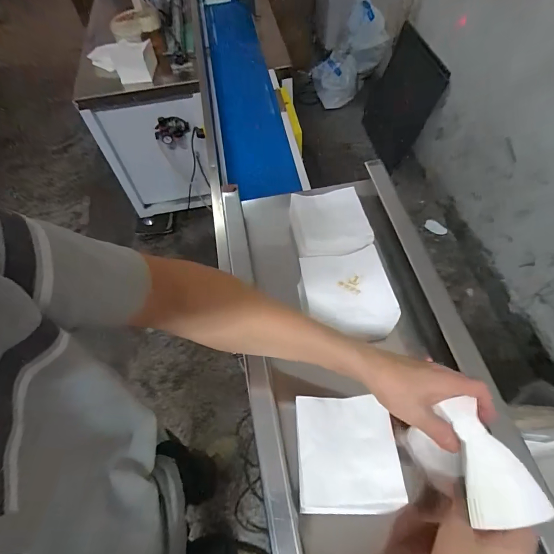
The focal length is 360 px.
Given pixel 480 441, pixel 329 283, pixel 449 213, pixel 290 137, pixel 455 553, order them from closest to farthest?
pixel 455 553
pixel 480 441
pixel 329 283
pixel 290 137
pixel 449 213

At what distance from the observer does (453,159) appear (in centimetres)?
171.2

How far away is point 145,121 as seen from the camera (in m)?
1.45

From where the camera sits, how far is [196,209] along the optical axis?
185.8 cm

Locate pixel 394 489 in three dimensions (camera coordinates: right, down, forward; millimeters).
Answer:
(124, 225, 381)

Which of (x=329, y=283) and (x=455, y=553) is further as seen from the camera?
(x=329, y=283)

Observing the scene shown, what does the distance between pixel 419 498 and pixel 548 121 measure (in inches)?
56.39

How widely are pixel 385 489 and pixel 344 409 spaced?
0.296ft

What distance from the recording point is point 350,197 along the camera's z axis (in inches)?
23.29

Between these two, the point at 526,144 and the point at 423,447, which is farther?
the point at 526,144

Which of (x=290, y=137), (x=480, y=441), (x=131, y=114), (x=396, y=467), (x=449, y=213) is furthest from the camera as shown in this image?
(x=449, y=213)

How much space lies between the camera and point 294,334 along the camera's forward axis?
14.91 inches

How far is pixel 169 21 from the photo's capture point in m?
1.38

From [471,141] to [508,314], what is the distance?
81.7 centimetres

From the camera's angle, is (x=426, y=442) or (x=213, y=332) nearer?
(x=213, y=332)

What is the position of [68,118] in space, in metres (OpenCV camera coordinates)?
(-0.787, -0.598, 1.357)

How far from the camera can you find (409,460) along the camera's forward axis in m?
0.53

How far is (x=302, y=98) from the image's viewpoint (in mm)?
2530

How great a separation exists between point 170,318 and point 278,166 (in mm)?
1116

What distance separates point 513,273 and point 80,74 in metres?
1.82

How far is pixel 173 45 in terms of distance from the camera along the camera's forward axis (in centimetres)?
139.8

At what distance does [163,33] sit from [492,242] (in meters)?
1.59

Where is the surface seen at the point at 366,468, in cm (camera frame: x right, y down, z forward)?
(9.9, 21.3, 39.8)
